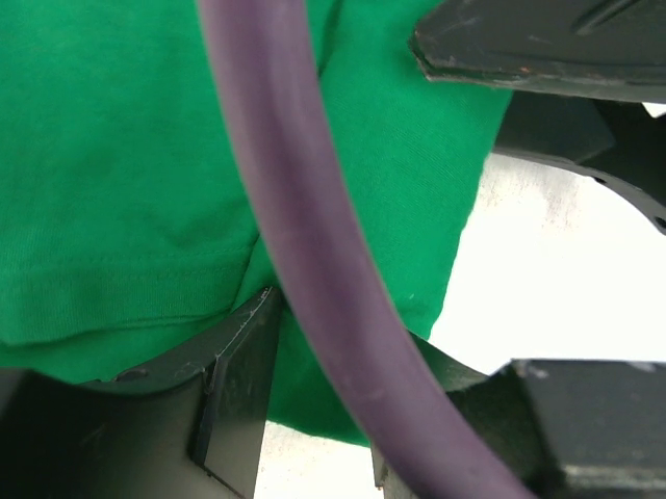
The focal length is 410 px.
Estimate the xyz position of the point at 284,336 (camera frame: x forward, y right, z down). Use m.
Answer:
(0.150, -0.017, 0.030)

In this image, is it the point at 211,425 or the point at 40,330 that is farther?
the point at 40,330

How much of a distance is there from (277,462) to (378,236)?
0.106m

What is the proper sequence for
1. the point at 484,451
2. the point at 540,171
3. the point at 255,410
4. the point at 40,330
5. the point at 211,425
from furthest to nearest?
the point at 540,171 > the point at 40,330 > the point at 255,410 > the point at 211,425 > the point at 484,451

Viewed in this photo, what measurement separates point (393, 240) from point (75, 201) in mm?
113

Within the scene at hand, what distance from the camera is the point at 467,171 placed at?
0.161m

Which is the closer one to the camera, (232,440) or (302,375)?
(232,440)

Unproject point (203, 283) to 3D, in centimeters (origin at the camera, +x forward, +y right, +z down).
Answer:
(15.0, -4.7, 1.1)

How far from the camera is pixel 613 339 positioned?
273mm

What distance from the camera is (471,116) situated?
15.8 centimetres

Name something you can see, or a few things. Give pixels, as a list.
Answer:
- purple cable [302, 229]

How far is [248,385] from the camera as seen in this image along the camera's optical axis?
101 mm

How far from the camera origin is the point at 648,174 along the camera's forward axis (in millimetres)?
155

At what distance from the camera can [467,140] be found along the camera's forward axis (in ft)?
0.521

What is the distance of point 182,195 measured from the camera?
0.147 metres

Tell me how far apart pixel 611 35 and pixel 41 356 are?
0.189m

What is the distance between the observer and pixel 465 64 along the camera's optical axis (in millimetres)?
101
